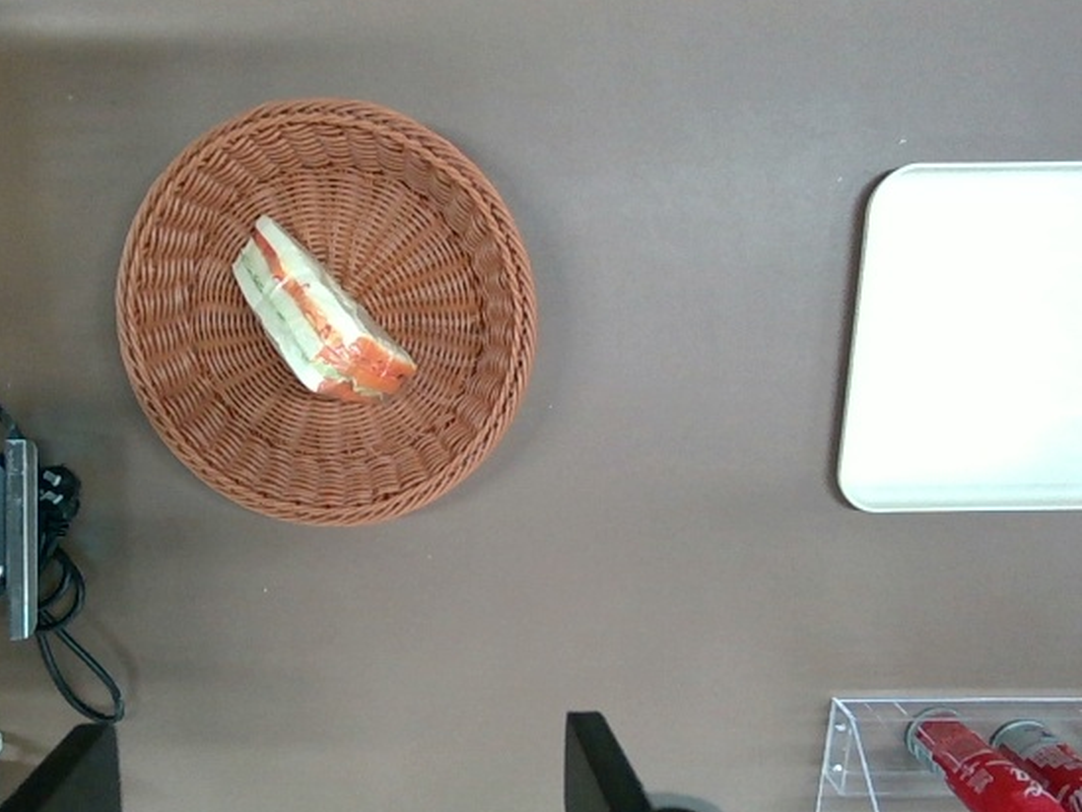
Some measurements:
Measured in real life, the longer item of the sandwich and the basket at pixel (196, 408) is the basket.
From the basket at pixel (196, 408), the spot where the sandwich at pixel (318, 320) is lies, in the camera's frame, 11 centimeters to the right, 5 centimeters up and 9 centimeters back.
